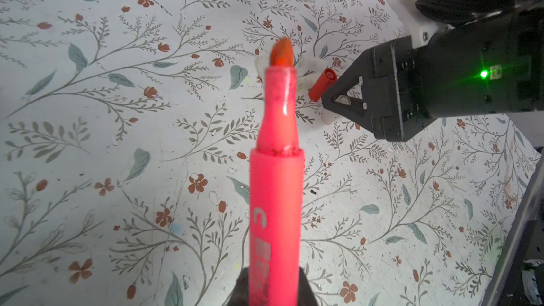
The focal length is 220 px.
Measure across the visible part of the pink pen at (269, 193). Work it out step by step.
Actual size: about 1.4 cm
Opposite edges: (250, 193), (302, 194)
Size in the image = sqrt((302 - 250)^2 + (194 - 193)^2) = 52 px
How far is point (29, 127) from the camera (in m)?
0.166
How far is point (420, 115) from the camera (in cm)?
16.7
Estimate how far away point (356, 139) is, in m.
0.271
